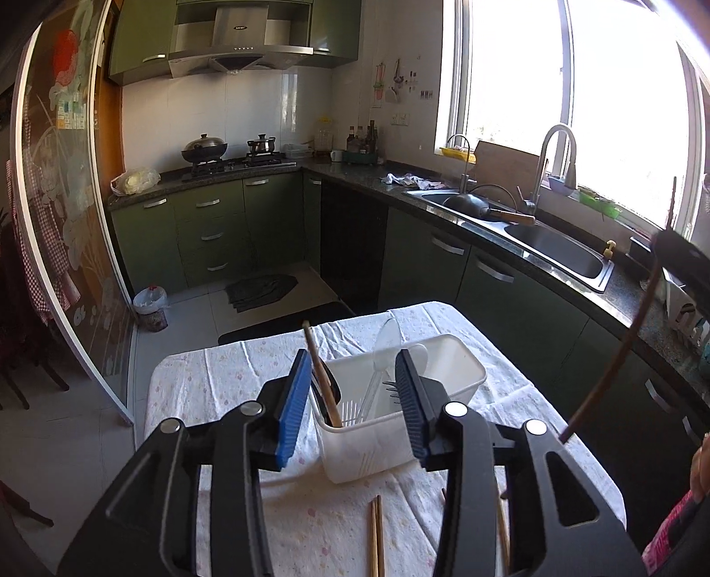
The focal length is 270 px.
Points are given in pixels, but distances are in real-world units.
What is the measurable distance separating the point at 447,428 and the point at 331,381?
0.485 ft

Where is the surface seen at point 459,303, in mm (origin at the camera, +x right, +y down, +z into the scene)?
(340, 49, 848)

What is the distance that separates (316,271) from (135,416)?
4.813ft

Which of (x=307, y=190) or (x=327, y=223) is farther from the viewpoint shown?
(x=307, y=190)

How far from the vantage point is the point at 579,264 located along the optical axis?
0.752 metres

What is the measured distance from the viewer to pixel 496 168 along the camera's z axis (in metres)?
1.082

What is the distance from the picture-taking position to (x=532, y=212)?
884 millimetres

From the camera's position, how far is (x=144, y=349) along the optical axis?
1218mm

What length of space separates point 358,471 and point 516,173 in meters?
1.264

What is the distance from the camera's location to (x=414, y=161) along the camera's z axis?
5.099ft

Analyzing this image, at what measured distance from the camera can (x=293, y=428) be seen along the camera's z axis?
80 millimetres

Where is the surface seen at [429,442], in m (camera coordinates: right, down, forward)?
(0.021, 0.043, 0.067)

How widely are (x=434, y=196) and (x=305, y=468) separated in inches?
42.32

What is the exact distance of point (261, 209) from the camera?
1.640 meters

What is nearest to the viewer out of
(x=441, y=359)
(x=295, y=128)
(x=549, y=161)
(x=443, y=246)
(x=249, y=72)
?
(x=441, y=359)

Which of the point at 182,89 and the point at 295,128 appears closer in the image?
the point at 182,89

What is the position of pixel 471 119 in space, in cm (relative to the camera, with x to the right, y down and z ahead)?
(65.9, -95.6, 123.4)

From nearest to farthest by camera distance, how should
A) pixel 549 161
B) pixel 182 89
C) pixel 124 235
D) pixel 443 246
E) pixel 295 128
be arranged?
pixel 443 246 → pixel 549 161 → pixel 124 235 → pixel 182 89 → pixel 295 128

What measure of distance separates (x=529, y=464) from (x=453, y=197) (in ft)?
3.617

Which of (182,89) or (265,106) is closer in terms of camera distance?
(182,89)

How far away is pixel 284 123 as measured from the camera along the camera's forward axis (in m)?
1.887

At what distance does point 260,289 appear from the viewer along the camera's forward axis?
1.801 m

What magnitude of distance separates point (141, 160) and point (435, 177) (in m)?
2.037
